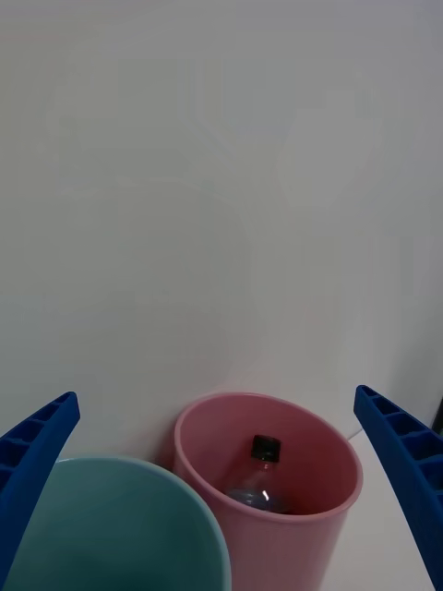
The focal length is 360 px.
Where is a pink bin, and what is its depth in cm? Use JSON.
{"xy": [304, 536], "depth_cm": 25.8}
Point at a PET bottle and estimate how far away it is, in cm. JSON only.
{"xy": [261, 474], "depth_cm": 40.9}
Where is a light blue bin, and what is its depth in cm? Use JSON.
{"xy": [119, 525], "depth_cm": 26.6}
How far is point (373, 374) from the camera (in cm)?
67.7
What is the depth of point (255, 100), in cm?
30.3
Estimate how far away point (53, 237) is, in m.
0.225
